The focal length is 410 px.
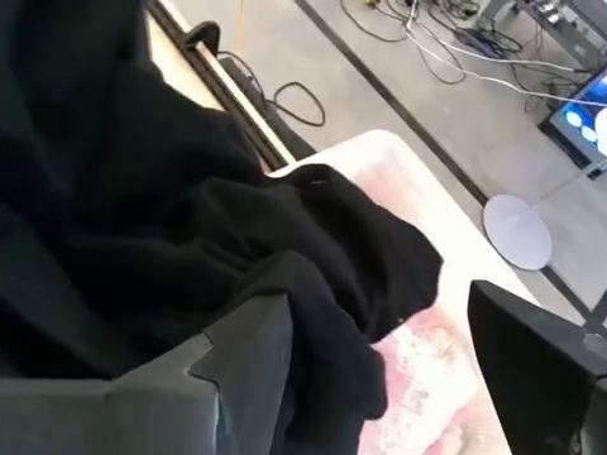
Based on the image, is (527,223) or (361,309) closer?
(361,309)

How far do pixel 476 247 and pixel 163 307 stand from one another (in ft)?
1.008

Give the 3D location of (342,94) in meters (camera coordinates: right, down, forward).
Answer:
(0.196, -0.665, 2.039)

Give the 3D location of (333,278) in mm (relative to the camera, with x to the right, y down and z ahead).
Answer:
(15, 26, 205)

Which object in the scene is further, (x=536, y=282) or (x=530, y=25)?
(x=530, y=25)

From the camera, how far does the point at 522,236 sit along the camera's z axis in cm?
188.1

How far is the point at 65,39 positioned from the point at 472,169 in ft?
6.936

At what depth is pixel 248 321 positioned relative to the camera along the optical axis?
0.080 metres

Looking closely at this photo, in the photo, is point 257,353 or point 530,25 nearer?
point 257,353

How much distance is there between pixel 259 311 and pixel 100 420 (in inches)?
1.93

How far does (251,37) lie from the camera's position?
6.691 ft

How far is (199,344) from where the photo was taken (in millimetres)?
71

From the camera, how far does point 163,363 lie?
6.6 centimetres

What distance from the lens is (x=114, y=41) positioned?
16.3 centimetres

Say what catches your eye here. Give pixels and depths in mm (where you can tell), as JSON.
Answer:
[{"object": "black cloth", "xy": [323, 315]}, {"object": "pink garment", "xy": [438, 359], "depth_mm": 384}]

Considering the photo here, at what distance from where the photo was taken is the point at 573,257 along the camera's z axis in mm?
1922

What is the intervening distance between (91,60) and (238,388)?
0.147m

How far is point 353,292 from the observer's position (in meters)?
0.209
